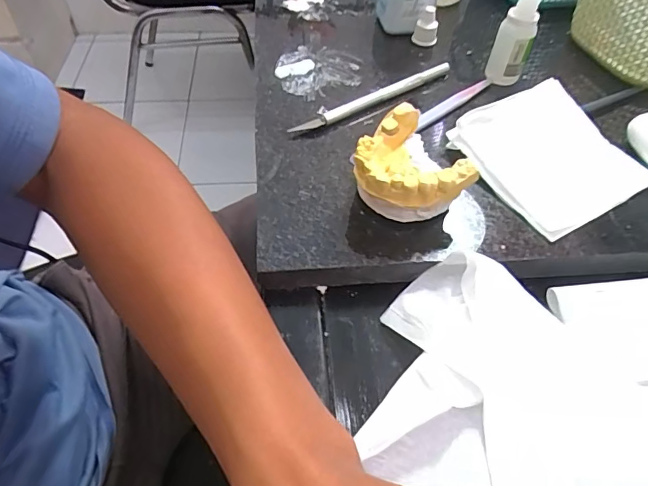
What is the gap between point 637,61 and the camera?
13.68 inches

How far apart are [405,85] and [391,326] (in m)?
0.185

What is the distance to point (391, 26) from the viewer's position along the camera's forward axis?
0.405 meters

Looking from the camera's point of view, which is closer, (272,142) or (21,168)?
(21,168)

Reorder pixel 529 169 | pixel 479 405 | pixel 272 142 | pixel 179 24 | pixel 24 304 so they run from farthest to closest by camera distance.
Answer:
pixel 179 24 → pixel 24 304 → pixel 529 169 → pixel 272 142 → pixel 479 405

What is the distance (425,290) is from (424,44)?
0.230 meters

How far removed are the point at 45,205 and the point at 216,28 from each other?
1.170 metres

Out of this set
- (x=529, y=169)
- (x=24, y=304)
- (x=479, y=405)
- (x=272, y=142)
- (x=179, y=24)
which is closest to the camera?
(x=479, y=405)

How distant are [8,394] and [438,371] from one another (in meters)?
0.303

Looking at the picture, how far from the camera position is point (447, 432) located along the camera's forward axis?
0.219 meters

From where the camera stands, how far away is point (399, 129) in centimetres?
27.2

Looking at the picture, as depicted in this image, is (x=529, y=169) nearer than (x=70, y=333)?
Yes

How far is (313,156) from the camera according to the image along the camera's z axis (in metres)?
0.298

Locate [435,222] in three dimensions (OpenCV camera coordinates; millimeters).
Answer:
(63, -12, 267)

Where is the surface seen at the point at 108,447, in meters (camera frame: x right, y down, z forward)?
(-0.178, 0.168, 0.387)

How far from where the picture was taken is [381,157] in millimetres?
268

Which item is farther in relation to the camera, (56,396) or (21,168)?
(56,396)

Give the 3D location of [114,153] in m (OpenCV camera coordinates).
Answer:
(-0.106, -0.045, 0.237)

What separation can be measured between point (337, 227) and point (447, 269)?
6.4 cm

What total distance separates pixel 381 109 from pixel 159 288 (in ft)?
0.670

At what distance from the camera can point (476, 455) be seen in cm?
21.6

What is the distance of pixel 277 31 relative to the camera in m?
0.574

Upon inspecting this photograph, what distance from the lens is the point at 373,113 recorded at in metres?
0.327
